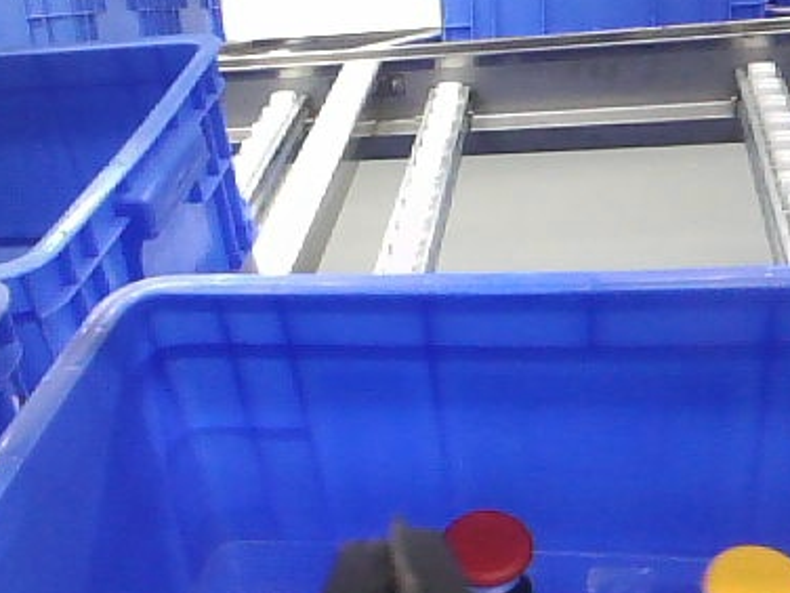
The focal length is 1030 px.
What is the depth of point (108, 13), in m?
1.600
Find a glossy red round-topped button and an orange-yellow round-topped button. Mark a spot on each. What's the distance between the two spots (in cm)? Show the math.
Glossy red round-topped button: at (488, 539), depth ≈ 43.1 cm
Orange-yellow round-topped button: at (759, 591), depth ≈ 39.1 cm
Offset across the image ≈ 9.8 cm
Depth offset = 43.1 − 39.1 = 4.0 cm
Straight-line distance = √(offset across the image² + depth offset²) = √(9.8² + 4.0²) = 10.6 cm
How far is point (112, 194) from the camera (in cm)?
57.3
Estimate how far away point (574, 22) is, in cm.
141.2
